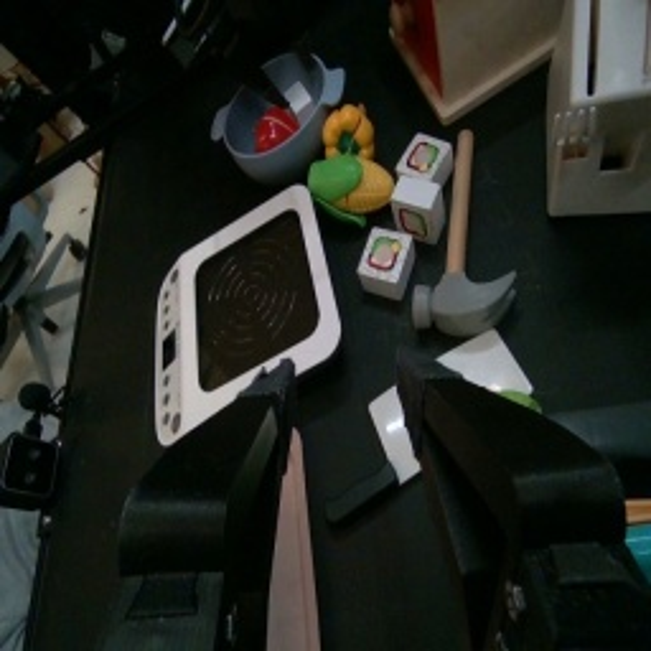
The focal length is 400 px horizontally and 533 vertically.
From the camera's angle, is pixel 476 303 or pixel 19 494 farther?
pixel 19 494

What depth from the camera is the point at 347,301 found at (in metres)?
0.361

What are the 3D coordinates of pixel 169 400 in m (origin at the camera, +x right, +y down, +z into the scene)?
(-0.142, 0.052, 0.358)

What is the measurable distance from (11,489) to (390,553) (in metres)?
0.359

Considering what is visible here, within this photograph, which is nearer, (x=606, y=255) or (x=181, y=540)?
(x=181, y=540)

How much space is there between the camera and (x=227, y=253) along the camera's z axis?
39.7cm

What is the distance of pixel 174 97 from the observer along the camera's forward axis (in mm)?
650

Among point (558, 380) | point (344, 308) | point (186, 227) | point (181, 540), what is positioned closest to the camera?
point (181, 540)

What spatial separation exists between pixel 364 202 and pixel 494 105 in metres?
0.151

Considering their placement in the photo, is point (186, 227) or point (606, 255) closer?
point (606, 255)

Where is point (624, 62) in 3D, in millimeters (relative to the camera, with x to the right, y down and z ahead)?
(172, -113, 229)

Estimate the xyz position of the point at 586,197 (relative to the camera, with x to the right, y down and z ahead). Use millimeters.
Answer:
(191, -70, 292)

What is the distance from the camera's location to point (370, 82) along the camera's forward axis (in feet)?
1.531

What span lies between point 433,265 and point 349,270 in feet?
0.252

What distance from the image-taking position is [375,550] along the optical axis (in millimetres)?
272

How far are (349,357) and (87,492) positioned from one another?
0.277 meters

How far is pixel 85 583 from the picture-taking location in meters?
0.347

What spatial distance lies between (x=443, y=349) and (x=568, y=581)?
0.853 feet

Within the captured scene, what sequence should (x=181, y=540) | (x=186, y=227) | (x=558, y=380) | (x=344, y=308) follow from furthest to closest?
(x=186, y=227)
(x=344, y=308)
(x=558, y=380)
(x=181, y=540)

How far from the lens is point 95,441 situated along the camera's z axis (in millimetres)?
409

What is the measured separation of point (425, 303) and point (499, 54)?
20.6cm

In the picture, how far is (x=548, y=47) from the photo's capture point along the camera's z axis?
371 millimetres

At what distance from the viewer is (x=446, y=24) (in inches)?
13.26
